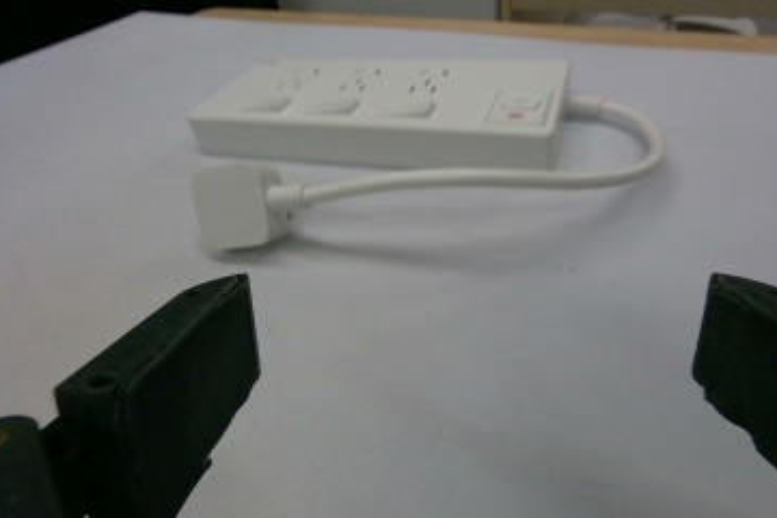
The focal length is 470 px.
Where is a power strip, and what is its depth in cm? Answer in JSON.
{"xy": [391, 113], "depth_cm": 24.0}
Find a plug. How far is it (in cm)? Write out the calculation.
Pixel: (240, 221)
Opposite edges: (243, 165), (253, 244)
Apparent size = sqrt((253 - 243)**2 + (244 - 165)**2) = 80 px
Real size ~ 3.3 cm
Distance = focal length * real size / apparent size = 470 * 3.3 / 80 = 19.4 cm
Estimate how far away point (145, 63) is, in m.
0.44
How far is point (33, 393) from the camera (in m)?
0.17
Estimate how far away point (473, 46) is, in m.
0.37
